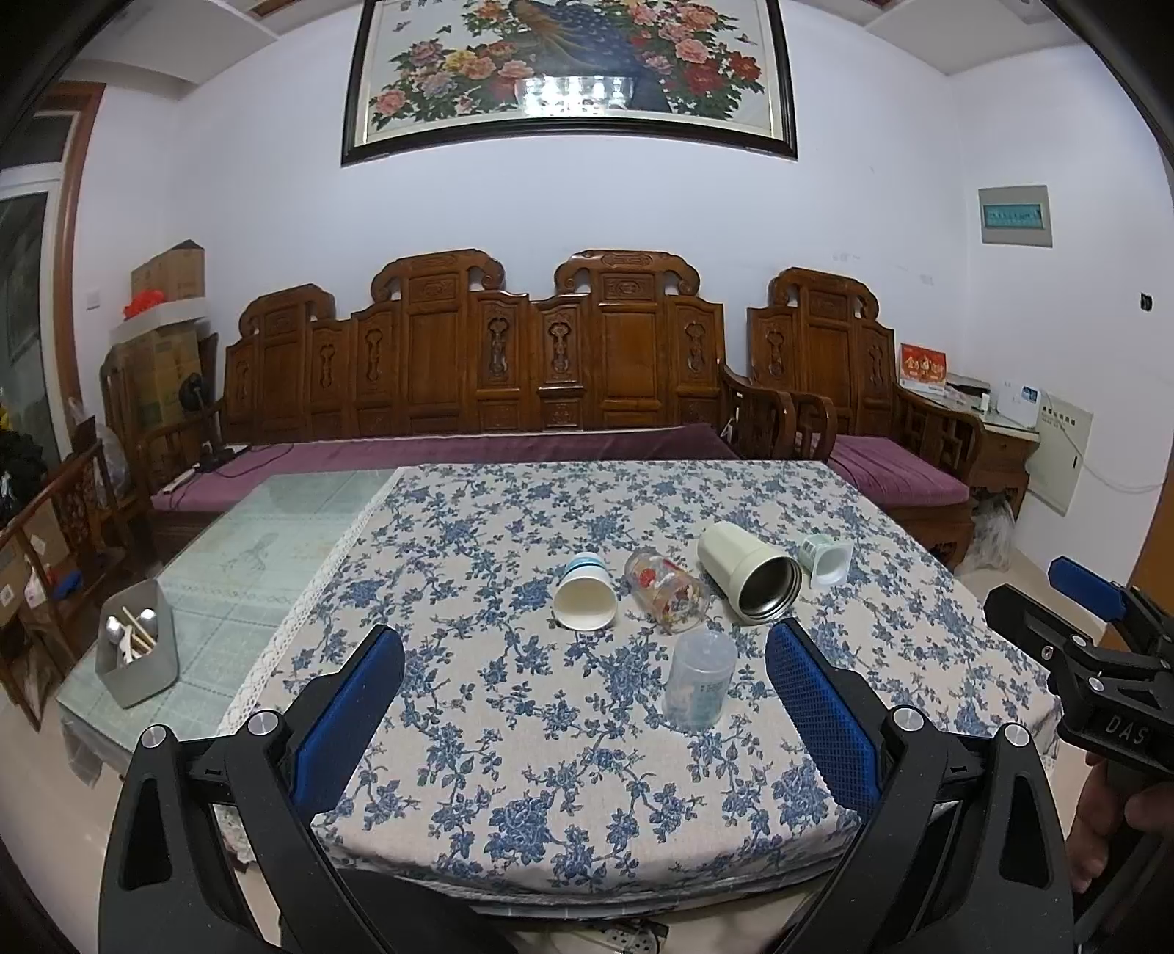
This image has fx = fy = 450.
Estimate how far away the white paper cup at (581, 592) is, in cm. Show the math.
Actual size: about 6.9 cm
Endpoints: (552, 592), (616, 592)
Size in the image = 616 - 552 = 64 px
Distance = focal length * actual size / size in the image = 450 * 6.9 / 64 = 48.5 cm
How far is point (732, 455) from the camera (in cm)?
133.4
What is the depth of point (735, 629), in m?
0.493
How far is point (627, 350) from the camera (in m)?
1.547
